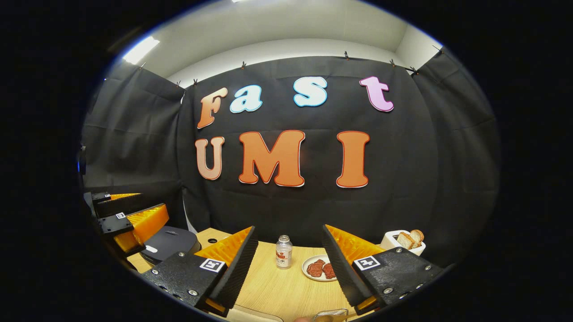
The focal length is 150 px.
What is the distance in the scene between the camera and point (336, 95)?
2.132 ft

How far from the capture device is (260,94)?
2.454 ft

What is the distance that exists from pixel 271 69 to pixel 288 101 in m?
0.326

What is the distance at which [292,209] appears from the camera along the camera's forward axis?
689mm

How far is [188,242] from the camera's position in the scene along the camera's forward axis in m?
0.307

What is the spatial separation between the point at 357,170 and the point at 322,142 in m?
0.222

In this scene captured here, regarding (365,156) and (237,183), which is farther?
(237,183)

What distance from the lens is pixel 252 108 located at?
0.756 m

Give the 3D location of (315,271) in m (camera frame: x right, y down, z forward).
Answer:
(0.108, 0.473, 0.401)

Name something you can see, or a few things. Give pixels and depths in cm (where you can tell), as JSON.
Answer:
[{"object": "table", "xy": [277, 286]}, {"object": "rice cooker", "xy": [172, 243]}, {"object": "small bottle", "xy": [283, 252], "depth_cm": 42.6}]

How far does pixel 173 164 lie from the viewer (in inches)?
32.76

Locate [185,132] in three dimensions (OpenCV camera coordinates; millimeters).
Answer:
(-756, -265, 839)

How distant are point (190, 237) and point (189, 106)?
1029 millimetres

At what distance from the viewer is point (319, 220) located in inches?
25.77

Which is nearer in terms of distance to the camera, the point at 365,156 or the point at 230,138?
the point at 365,156

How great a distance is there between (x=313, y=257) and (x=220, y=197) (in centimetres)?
65.1

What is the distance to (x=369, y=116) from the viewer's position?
61.0 cm

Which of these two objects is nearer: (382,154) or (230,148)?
(382,154)
